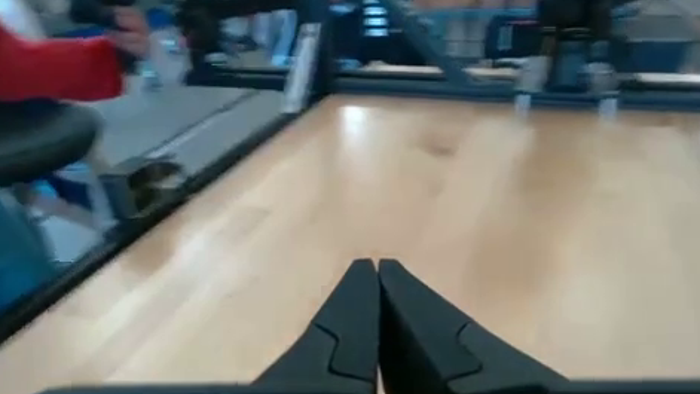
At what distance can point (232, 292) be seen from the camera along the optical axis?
0.352 metres

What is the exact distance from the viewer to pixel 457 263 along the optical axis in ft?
1.219

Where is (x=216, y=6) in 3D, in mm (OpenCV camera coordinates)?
(-236, -335, 849)

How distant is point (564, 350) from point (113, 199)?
0.370 m

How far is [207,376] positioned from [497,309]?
0.190 metres

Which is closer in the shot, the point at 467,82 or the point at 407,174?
the point at 407,174

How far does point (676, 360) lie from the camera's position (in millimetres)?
280

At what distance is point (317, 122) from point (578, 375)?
1.601ft

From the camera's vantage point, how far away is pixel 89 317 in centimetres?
33.4

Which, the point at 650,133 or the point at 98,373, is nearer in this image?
the point at 98,373

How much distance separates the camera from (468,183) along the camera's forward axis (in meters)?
0.488

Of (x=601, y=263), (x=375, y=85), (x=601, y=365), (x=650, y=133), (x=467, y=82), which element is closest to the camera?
(x=601, y=365)

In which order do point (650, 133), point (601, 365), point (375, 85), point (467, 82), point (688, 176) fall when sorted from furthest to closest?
point (375, 85), point (467, 82), point (650, 133), point (688, 176), point (601, 365)

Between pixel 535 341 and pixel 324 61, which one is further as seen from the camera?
pixel 324 61

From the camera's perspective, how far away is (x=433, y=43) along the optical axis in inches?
28.46

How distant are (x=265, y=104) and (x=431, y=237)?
1.521 feet

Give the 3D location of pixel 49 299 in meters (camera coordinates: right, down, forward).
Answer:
(-0.228, 0.078, 0.354)

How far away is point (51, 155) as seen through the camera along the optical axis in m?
0.972

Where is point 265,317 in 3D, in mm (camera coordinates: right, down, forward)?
(-58, 82, 327)

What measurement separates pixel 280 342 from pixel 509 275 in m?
0.172

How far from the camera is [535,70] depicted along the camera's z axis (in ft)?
2.334

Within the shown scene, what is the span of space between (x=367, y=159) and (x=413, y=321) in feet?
1.573

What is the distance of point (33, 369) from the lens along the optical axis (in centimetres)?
29.3
